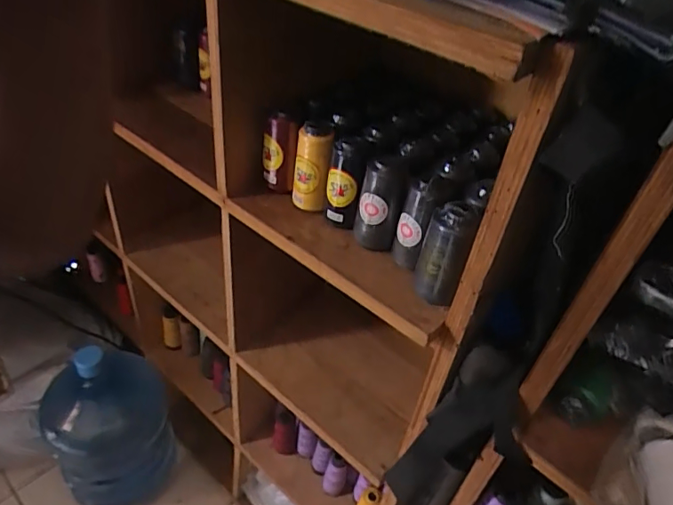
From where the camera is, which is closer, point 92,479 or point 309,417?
point 309,417

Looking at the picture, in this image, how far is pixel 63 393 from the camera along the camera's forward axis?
101.8 centimetres

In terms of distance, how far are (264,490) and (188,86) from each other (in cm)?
85.2

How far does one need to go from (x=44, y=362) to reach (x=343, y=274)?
3.365 feet

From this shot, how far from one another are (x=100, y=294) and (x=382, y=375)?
2.812 ft

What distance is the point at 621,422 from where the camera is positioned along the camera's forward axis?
46.6cm

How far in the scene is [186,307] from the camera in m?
0.90

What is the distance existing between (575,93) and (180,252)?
0.85 m

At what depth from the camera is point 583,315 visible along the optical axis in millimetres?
402

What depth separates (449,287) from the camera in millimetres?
516

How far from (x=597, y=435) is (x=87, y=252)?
114.1 centimetres

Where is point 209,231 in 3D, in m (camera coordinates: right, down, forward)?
(-0.239, -0.039, 0.940)

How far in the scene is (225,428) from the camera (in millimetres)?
1094

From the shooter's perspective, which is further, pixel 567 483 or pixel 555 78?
pixel 567 483

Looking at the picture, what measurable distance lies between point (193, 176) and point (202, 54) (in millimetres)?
211

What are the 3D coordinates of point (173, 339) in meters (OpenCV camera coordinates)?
(-0.384, 0.205, 1.181)

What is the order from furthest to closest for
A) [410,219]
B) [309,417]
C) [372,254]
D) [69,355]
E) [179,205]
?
1. [69,355]
2. [179,205]
3. [309,417]
4. [372,254]
5. [410,219]

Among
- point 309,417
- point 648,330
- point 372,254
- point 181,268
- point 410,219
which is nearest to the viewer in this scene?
point 648,330

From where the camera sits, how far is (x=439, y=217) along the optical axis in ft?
1.58

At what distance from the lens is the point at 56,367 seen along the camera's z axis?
1230 millimetres

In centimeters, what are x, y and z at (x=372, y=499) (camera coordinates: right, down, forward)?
(6.4, 44.5, 90.1)

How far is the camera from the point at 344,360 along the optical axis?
85.9cm

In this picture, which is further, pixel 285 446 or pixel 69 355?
pixel 69 355
